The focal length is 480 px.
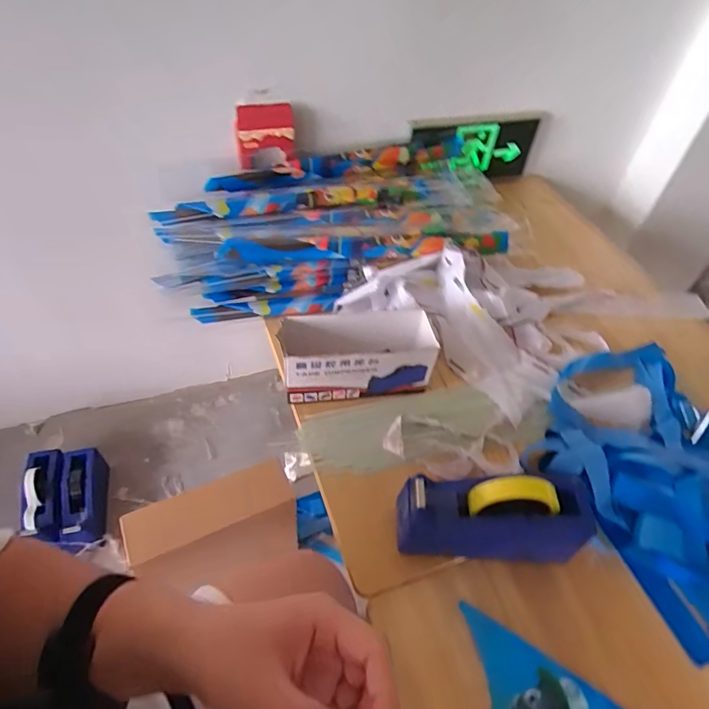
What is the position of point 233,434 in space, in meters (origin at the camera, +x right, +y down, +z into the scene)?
(-0.298, 0.196, 1.182)

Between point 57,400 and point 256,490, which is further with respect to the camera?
point 57,400

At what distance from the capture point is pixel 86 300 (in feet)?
2.924

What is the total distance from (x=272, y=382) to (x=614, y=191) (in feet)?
3.420

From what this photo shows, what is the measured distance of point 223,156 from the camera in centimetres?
80.0

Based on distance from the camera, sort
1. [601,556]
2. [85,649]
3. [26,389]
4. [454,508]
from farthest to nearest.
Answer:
[26,389]
[601,556]
[454,508]
[85,649]

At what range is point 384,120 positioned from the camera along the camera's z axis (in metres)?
0.899

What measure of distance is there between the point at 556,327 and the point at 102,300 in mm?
822

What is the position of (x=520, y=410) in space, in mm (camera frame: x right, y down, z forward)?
(249, 84, 720)

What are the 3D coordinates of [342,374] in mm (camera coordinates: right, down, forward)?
(-16, 27, 656)

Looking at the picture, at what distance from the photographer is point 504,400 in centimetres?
72.9

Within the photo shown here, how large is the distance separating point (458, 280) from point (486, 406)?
0.202 meters

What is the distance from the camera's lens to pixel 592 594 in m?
0.548

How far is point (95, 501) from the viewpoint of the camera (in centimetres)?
101.5

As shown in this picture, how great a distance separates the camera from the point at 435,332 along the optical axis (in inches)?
29.77

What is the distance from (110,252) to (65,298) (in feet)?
0.514

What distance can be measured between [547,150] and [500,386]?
2.300ft

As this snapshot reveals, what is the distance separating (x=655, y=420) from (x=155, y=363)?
3.107 ft

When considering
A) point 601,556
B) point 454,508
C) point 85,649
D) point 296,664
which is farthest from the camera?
point 601,556

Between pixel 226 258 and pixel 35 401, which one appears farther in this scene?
pixel 35 401

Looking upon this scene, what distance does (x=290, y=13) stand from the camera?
402 millimetres

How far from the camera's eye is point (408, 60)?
0.721 metres

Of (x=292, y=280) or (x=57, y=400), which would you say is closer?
(x=292, y=280)
